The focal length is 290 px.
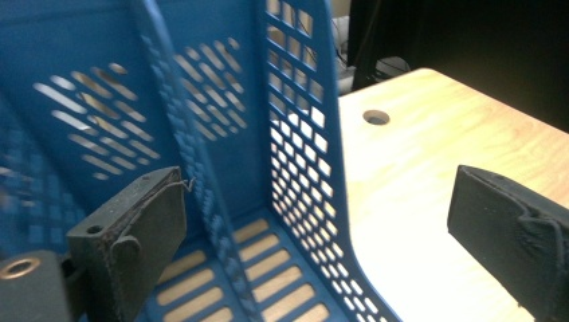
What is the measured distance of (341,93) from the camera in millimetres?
1718

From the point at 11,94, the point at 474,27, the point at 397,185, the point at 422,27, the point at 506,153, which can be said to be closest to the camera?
the point at 11,94

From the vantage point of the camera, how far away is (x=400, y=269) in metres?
0.322

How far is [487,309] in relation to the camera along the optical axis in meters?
0.292

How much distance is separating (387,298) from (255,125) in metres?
0.222

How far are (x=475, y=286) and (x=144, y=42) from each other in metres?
0.377

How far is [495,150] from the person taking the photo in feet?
1.523

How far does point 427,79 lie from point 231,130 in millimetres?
527

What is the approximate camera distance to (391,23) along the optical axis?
1502 mm

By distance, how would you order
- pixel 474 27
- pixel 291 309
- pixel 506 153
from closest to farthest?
pixel 291 309, pixel 506 153, pixel 474 27

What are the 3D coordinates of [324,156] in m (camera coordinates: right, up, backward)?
(0.028, 0.003, -0.207)

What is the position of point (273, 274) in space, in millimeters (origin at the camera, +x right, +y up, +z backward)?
(-13, -123, -315)

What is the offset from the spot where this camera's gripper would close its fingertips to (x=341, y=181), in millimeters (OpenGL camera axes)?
(29, -7, -86)

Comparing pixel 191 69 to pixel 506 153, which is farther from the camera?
pixel 506 153

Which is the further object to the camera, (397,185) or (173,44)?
(397,185)

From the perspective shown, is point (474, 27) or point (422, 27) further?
point (422, 27)

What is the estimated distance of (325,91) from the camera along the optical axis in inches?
7.00

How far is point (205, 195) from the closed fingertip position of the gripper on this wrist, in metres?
0.107

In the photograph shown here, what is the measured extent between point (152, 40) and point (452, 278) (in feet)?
1.163

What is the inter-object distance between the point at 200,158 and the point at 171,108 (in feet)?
0.156

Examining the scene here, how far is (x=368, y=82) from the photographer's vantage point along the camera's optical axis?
67.04 inches

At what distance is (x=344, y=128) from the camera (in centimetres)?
50.5

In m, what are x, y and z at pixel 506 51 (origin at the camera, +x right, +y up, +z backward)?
(0.871, 0.430, -1.136)

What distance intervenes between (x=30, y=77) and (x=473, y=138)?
1.843 feet

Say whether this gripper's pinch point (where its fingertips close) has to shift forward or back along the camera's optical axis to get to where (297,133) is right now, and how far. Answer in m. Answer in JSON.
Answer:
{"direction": "forward", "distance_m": 0.117}

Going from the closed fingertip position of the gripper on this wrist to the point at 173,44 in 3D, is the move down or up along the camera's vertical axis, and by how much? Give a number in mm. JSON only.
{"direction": "up", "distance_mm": 87}

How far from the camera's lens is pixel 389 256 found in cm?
33.2
